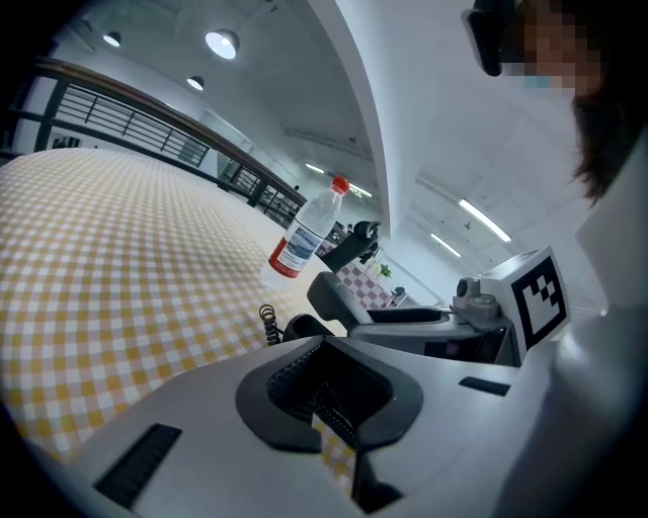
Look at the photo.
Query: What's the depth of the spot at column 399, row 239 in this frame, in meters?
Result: Close to 5.77 meters.
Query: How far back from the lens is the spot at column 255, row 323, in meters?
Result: It's 0.17 meters away.
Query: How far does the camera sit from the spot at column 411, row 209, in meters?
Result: Roughly 5.07 meters.
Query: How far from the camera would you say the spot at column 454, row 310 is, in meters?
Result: 0.12 meters, roughly.
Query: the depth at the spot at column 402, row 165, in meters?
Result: 2.39 meters, roughly.
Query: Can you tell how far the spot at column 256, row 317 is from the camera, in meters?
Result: It's about 0.19 meters away.
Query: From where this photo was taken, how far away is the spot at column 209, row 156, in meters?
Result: About 3.98 meters from the camera.
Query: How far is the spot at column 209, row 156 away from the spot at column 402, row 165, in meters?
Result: Roughly 5.97 meters in a straight line.
